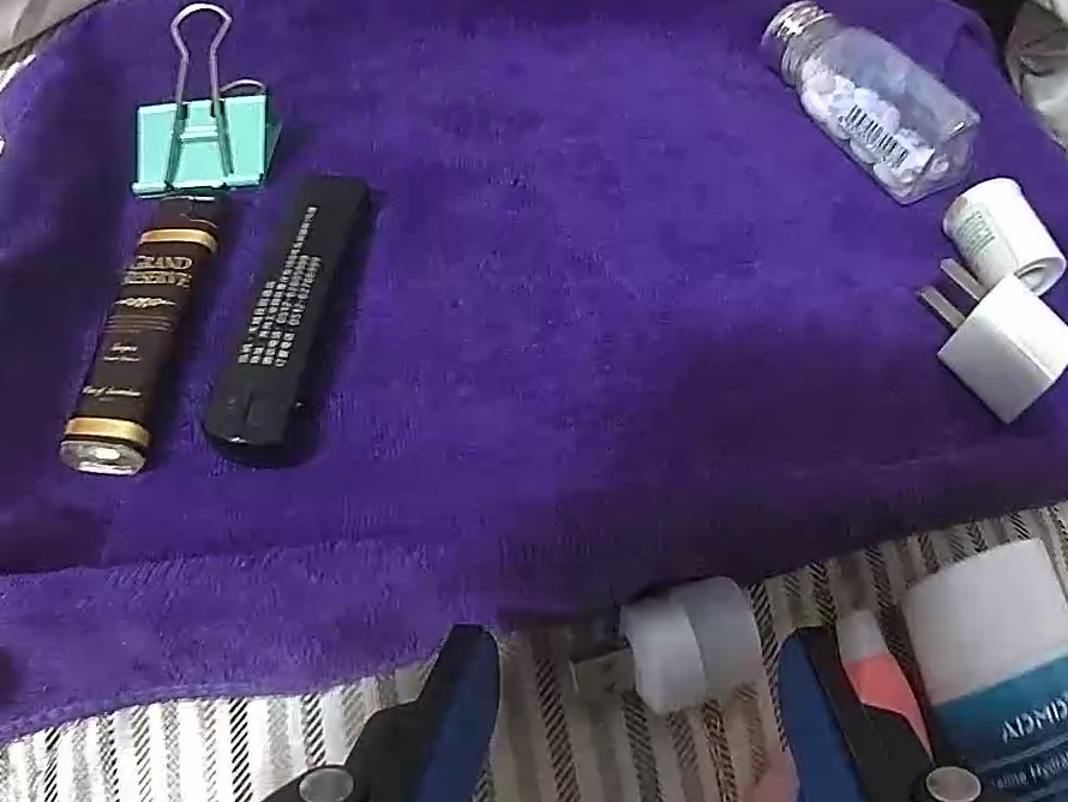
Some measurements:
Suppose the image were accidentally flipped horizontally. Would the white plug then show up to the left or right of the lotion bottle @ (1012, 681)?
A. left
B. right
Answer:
B
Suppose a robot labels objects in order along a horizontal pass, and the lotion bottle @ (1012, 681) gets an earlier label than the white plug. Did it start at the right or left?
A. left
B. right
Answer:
B
